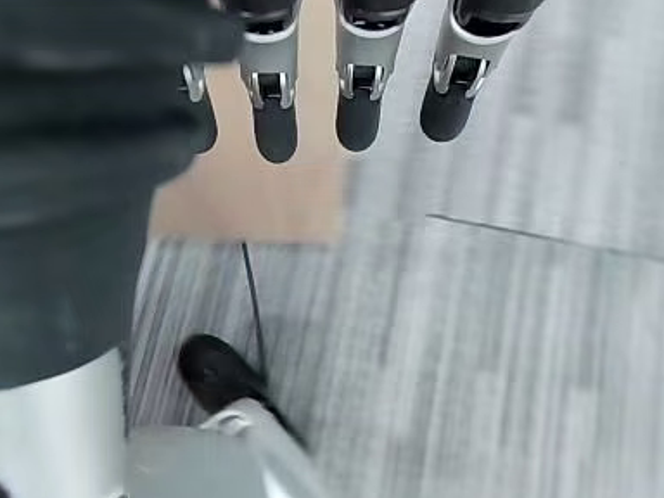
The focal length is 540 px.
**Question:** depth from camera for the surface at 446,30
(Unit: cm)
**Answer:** Approximately 13.9 centimeters.

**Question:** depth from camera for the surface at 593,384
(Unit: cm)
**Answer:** Approximately 65.7 centimeters.

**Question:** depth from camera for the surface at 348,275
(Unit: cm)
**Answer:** Approximately 66.3 centimeters.

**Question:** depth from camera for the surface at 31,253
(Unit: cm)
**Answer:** Approximately 5.8 centimeters.

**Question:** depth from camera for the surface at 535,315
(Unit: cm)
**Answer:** Approximately 67.2 centimeters.

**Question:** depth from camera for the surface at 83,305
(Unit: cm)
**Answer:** Approximately 6.8 centimeters.

